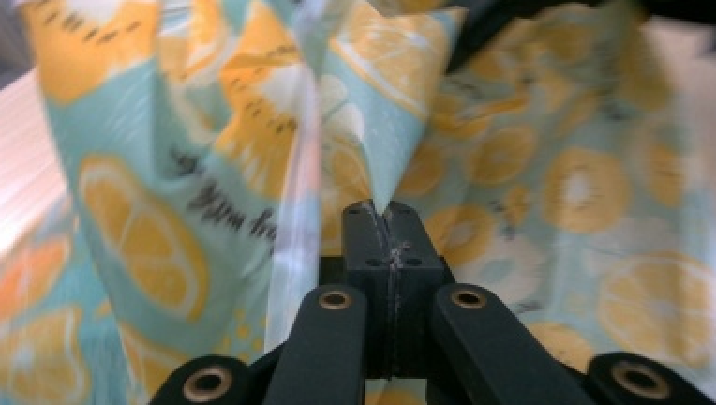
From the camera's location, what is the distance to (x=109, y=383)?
0.205 m

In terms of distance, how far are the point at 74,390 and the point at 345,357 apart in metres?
0.220

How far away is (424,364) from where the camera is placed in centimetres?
8.0

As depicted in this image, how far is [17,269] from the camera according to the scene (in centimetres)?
25.1

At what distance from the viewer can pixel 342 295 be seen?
72 mm

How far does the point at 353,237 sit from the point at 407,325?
0.022 meters

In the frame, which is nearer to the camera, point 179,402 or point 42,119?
point 179,402

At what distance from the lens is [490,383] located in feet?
0.176

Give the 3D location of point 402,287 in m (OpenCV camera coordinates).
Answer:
(0.009, 0.017, 0.080)

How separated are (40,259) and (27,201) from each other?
0.208ft

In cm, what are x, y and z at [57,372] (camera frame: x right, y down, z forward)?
(-15.8, 8.9, 20.6)

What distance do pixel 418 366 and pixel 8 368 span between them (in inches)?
9.51

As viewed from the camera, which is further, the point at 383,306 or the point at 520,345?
the point at 383,306

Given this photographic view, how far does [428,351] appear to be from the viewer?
79 mm

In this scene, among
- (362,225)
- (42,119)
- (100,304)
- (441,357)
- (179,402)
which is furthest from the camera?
(42,119)

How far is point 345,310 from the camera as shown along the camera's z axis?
69mm

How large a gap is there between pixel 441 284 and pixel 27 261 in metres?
0.290

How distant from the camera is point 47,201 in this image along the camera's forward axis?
11.36 inches

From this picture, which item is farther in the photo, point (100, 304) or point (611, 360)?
point (100, 304)

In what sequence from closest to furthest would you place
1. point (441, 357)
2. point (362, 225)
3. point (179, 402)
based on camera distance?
point (179, 402) < point (441, 357) < point (362, 225)

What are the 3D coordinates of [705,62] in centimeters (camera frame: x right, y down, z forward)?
(33.1, -13.3, 39.8)

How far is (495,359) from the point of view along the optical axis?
58 mm
